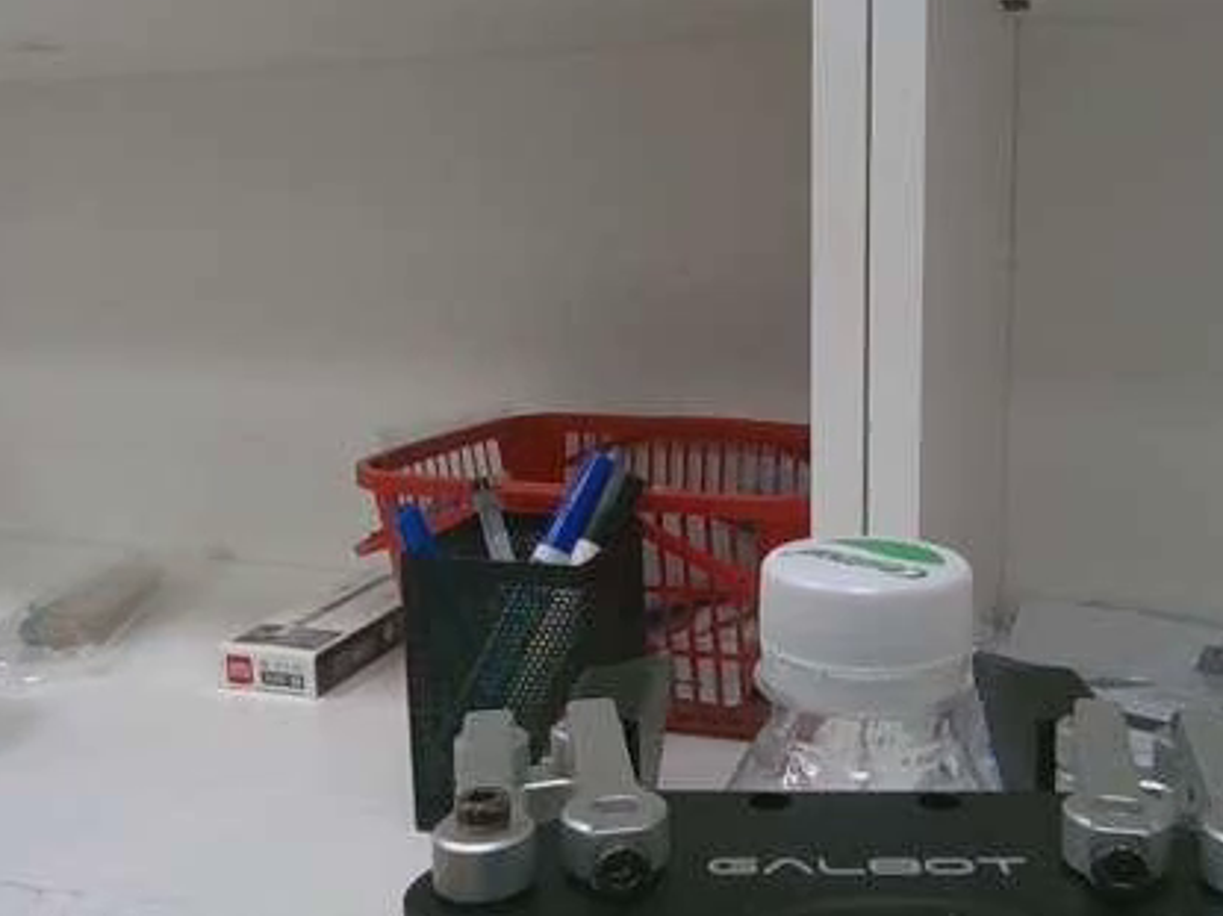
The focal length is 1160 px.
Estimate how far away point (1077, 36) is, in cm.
57.1
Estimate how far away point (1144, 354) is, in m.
0.587
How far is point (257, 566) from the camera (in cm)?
77.9
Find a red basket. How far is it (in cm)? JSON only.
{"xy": [638, 502], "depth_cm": 45.4}
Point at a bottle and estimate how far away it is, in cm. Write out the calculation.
Position in the image: (861, 670)
Edges: (758, 664), (971, 664)
Size in the image = 971 - 758 = 213 px
True size ≈ 3.2 cm
Distance from the camera = focal length * true size / size in the image = 1160 * 3.2 / 213 = 17.4 cm
